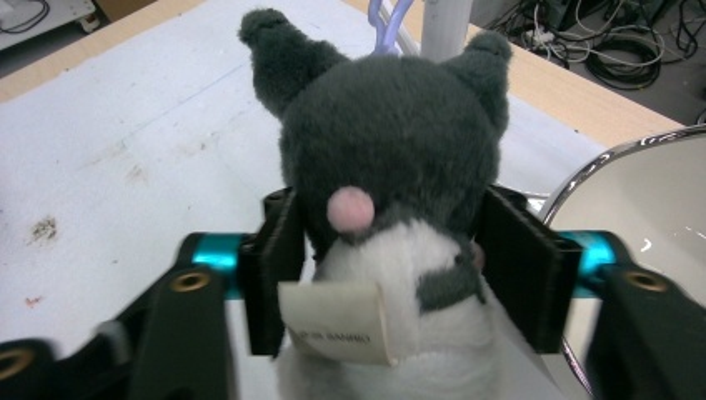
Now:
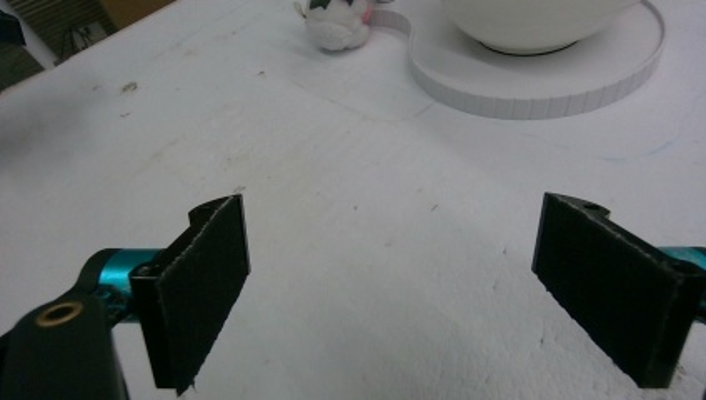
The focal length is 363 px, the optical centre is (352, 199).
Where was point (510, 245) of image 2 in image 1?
out of view
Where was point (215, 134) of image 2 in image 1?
out of view
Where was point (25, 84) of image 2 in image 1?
out of view
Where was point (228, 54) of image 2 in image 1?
[193, 199]
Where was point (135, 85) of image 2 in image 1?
[54, 224]
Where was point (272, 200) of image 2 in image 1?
out of view
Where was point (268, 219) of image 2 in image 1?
out of view
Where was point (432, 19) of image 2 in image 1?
hidden
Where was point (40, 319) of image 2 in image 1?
on the gripper
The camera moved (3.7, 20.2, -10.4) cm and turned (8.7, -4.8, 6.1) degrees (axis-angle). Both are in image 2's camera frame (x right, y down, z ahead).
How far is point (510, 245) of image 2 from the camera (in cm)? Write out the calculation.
In image 1: out of view, so can't triangulate
Depth ≈ 17.1 cm
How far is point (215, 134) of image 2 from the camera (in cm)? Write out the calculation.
In image 1: out of view, so can't triangulate
Depth ≈ 28.3 cm
